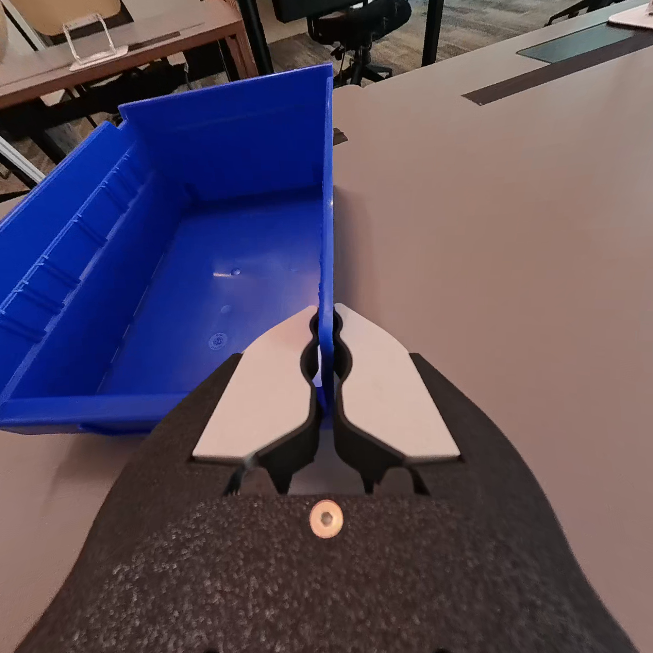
**Question:** The spot at (585, 51): how much farther than the spot at (527, 123)?
**Answer:** 100 millimeters

**Question:** What's the depth of the spot at (616, 36) in this frame?
**Answer:** 458 millimeters

**Question:** Tell me whether the spot at (387, 130) is closer to the camera than the spot at (7, 619). Reply YES or NO.
**Answer:** NO

**Question:** What's the camera depth reading for the spot at (243, 454)?
**Answer:** 64 millimeters

**Question:** In this picture, how far from the camera is the spot at (84, 202)?
**Answer:** 225 millimeters

**Question:** Give the 3D distance separating the spot at (84, 202) and the spot at (585, 51).
**Answer:** 744 millimeters

**Question:** distance the spot at (243, 454) and the spot at (616, 36)
**Answer:** 821 millimeters

